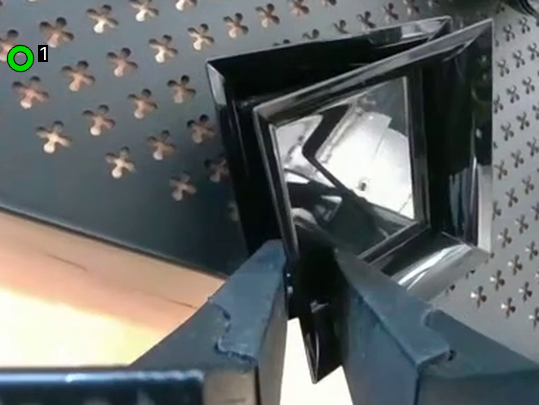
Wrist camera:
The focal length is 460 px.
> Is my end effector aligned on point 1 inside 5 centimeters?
No.
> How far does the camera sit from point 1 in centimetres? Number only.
10.4
